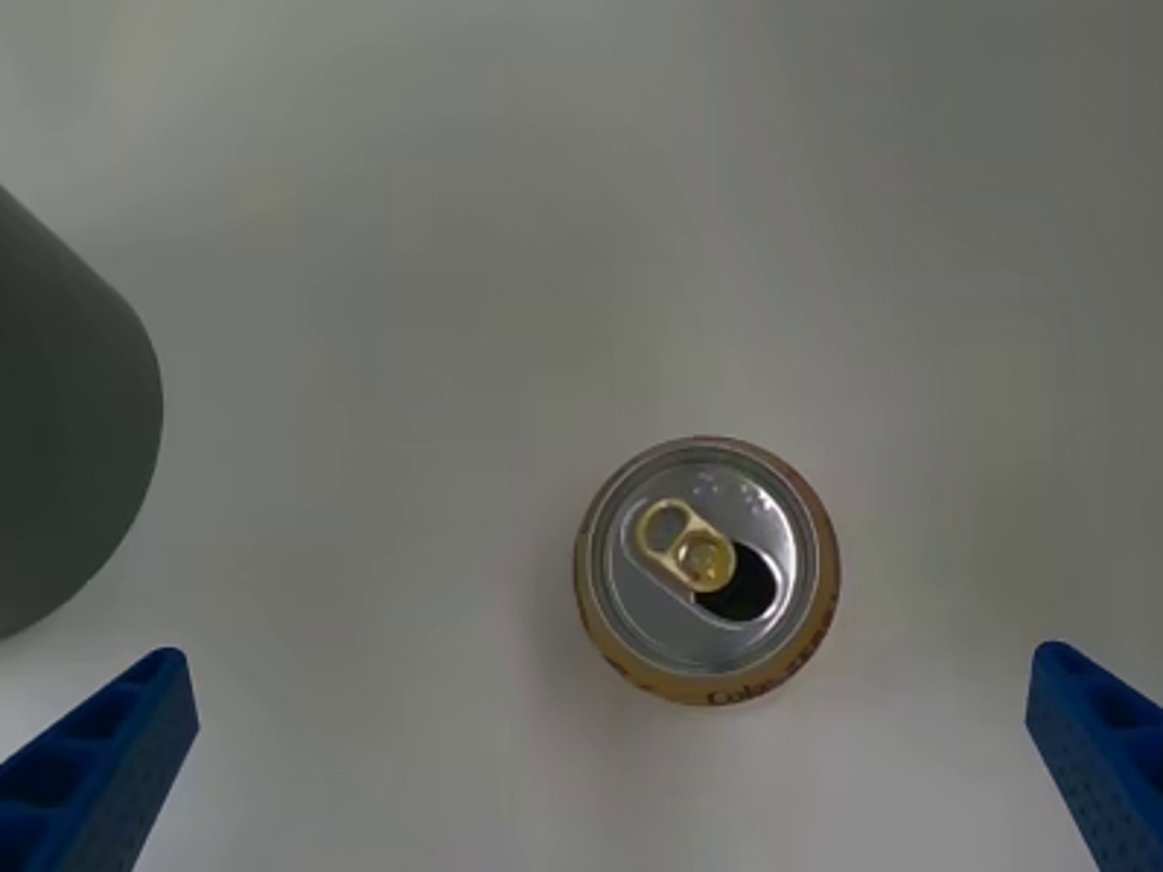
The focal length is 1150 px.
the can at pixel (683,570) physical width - 6.2 centimetres.
